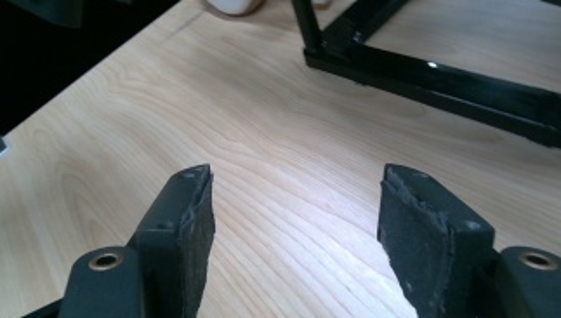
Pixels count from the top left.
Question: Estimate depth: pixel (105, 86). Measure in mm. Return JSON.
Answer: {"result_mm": 459}

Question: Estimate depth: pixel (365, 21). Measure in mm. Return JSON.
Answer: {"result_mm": 334}

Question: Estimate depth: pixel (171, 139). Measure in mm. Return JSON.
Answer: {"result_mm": 342}

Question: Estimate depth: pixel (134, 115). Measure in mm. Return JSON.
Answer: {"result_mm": 389}

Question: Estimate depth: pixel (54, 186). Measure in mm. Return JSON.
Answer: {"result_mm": 358}

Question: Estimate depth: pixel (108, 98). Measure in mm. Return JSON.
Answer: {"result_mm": 435}

